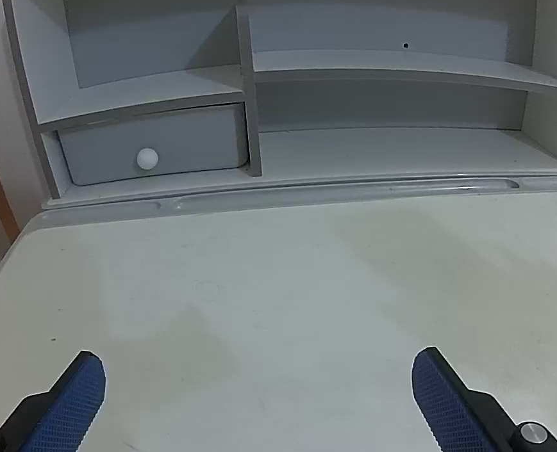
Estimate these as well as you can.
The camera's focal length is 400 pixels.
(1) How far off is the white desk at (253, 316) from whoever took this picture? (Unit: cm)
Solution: Roughly 28.0 centimetres from the viewpoint.
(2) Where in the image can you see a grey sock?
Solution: I don't see any grey sock in this image.
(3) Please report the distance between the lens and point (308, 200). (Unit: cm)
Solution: 41.1 centimetres from the camera.
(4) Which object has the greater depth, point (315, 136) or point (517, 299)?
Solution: The more distant is point (315, 136).
